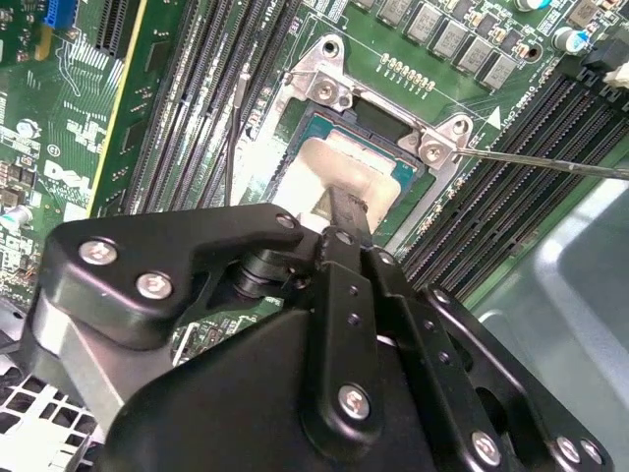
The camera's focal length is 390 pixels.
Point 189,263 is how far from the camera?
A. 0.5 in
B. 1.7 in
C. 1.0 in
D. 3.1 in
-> D
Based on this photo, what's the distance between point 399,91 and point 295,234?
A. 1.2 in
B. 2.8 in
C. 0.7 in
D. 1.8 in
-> B
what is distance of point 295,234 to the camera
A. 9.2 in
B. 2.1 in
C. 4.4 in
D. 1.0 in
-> C
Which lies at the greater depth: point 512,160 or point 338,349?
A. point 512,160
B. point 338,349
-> A
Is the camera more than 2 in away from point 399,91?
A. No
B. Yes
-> B
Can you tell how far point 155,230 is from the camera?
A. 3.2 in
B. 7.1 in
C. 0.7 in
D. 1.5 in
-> A
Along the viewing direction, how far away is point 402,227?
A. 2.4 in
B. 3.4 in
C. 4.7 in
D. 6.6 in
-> D
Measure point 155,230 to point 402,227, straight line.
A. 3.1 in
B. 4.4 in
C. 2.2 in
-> B
